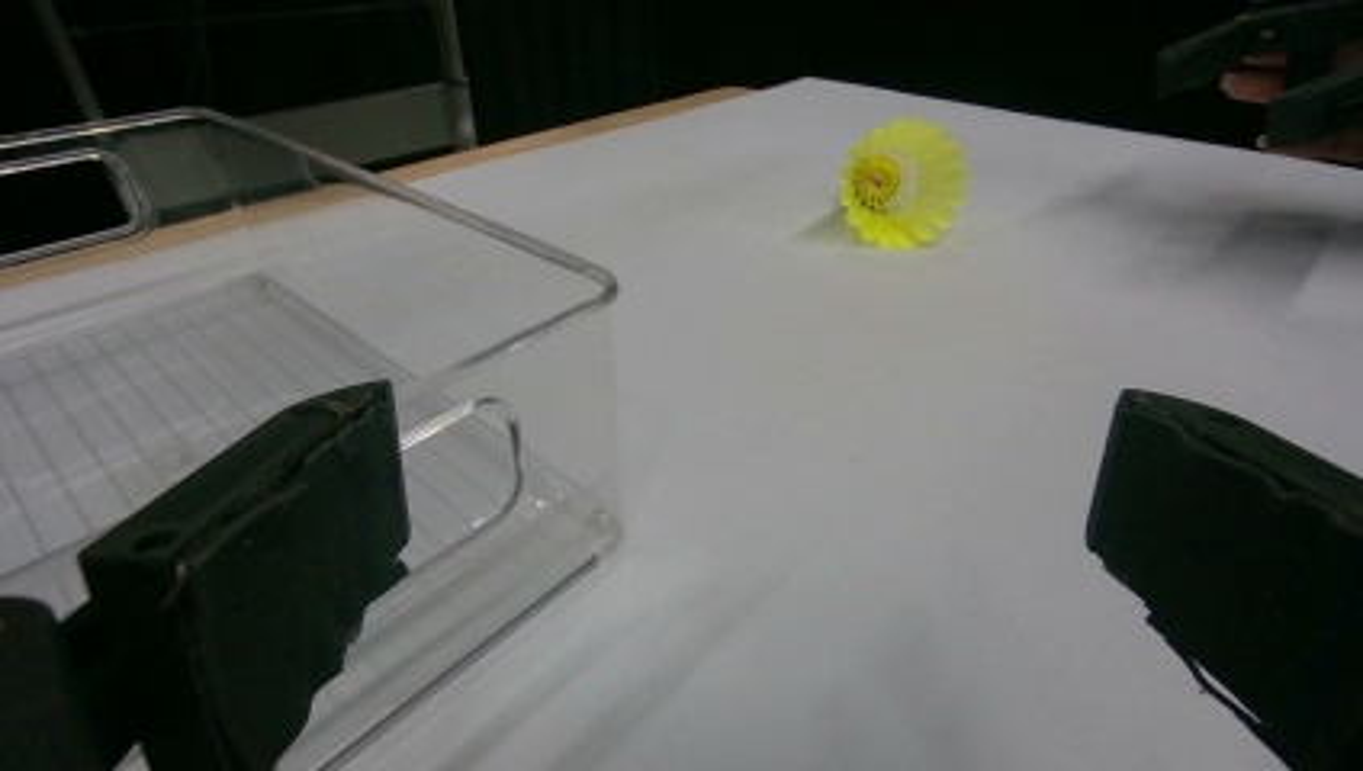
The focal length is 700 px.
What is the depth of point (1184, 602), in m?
0.08
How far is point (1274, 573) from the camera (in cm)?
6.6
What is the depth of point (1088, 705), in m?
0.16
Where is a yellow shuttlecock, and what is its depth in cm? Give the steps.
Position in the image: (904, 175)
Edges: (903, 120), (903, 245)
Span in the image = 245 - 120 = 125 px
Actual span: about 6.5 cm
Distance from the camera = focal length * actual span / span in the image = 700 * 6.5 / 125 = 36.4 cm
